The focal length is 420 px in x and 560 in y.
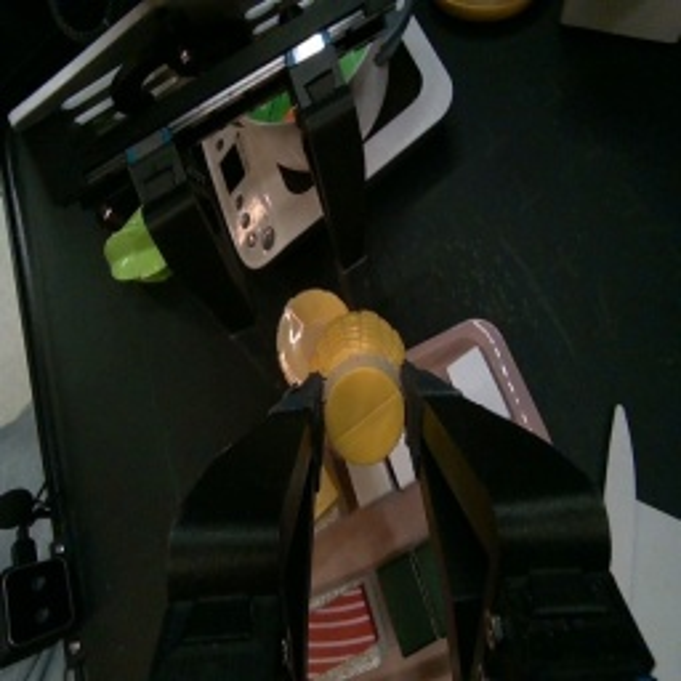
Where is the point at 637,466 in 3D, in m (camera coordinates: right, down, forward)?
(0.179, 0.057, 0.249)

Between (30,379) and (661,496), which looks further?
(30,379)

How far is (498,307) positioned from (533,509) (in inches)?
9.10

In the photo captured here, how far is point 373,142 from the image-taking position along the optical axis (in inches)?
11.91

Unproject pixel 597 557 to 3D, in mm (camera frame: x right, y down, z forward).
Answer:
(44, 28, 71)

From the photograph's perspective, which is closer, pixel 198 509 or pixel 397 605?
pixel 198 509

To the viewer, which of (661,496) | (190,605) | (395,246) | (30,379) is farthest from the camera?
(30,379)

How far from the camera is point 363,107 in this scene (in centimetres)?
29.1

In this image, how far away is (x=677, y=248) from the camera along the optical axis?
0.861 feet

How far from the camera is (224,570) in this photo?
7.1cm

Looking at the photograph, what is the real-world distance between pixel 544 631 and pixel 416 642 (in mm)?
196

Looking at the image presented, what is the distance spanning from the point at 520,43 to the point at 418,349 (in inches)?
7.93

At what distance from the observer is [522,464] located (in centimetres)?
8.2

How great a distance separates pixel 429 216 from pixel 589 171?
0.362 ft

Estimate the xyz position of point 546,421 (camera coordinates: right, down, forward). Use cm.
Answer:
(13.1, 3.8, 26.4)

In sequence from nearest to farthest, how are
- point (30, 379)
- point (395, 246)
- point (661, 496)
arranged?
point (661, 496)
point (395, 246)
point (30, 379)

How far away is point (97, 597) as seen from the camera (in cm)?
34.9

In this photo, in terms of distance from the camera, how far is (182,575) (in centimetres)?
7.1

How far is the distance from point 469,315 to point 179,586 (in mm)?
255

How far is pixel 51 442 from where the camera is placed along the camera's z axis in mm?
404

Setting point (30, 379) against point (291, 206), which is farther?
point (30, 379)

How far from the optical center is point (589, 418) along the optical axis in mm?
258

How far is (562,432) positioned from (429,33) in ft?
0.872
